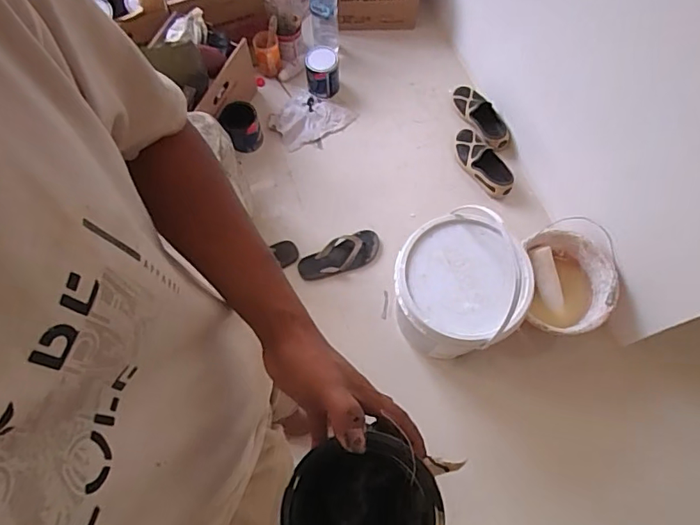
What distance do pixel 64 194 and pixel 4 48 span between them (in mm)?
65

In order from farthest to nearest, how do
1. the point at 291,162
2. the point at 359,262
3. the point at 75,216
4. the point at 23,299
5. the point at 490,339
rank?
the point at 291,162, the point at 359,262, the point at 490,339, the point at 75,216, the point at 23,299

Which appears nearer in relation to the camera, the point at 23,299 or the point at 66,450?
the point at 23,299

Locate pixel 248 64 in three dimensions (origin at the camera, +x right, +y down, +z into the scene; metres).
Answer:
(-0.327, -0.636, 1.619)

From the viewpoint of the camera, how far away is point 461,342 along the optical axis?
1102mm

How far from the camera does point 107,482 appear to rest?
0.282m

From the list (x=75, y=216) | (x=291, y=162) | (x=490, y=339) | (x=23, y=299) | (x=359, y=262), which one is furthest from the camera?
(x=291, y=162)

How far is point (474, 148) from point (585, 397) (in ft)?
2.614

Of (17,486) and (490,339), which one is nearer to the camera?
(17,486)

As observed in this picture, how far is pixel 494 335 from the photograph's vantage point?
3.526 ft

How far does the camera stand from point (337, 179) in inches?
63.86

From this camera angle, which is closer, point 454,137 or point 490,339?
point 490,339

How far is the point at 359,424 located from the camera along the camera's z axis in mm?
348

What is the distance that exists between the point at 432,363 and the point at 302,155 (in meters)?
0.778

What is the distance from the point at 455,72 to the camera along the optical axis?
165.1 centimetres

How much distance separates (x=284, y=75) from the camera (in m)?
1.724

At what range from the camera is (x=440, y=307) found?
1.103m

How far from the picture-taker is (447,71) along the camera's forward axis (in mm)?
1658

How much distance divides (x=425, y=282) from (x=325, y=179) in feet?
2.069

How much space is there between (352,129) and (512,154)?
0.519 meters

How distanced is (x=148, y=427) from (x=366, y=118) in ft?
4.855

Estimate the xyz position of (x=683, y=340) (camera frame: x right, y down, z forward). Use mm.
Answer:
(894, 208, 1346)

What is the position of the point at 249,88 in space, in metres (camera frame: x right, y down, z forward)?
(-0.334, -0.576, 1.665)
